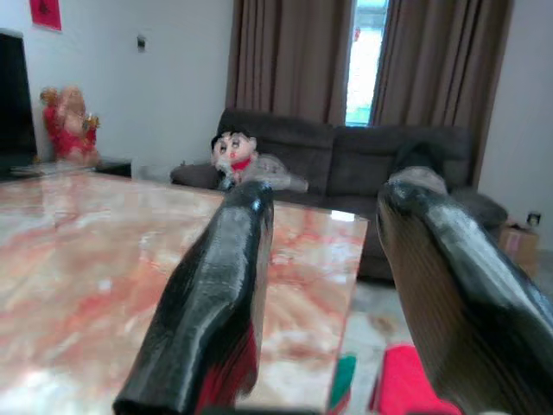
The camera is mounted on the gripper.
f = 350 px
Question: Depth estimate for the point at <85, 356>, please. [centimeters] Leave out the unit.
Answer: 31.7

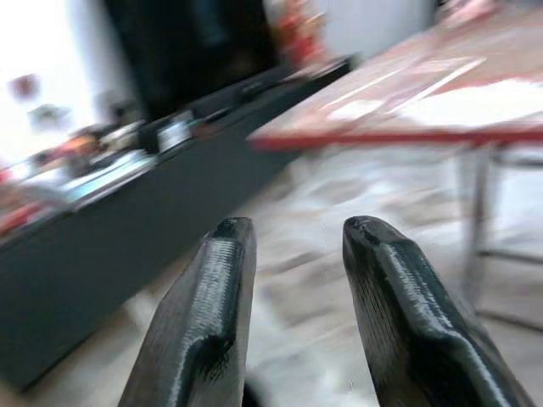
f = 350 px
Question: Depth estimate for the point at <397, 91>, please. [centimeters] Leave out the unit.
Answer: 46.3

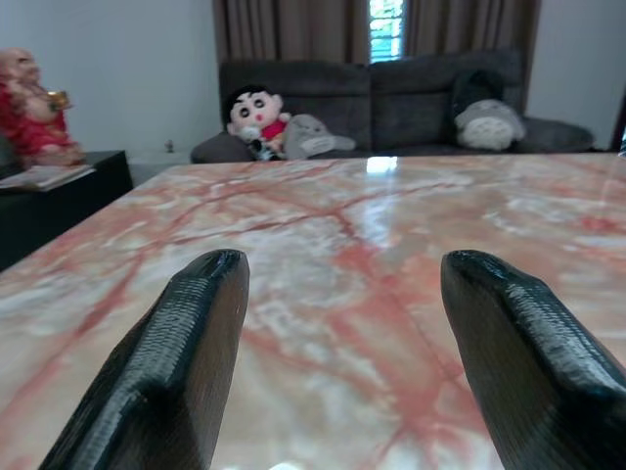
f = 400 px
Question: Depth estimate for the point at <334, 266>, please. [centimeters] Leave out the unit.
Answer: 38.4

